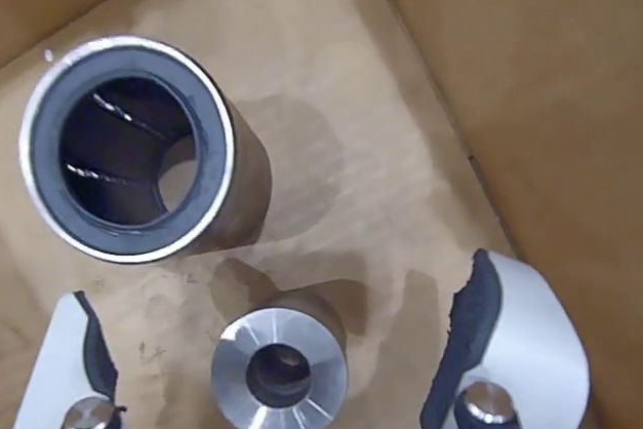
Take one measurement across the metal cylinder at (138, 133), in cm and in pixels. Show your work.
Physical size ≈ 5.0 cm
Opposite edges: (120, 36), (162, 257)
Size in pixels = √((162 − 120)² + (257 − 36)²) = 225 px
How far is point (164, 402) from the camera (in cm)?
18.8
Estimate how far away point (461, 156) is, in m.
0.170
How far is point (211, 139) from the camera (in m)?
0.109
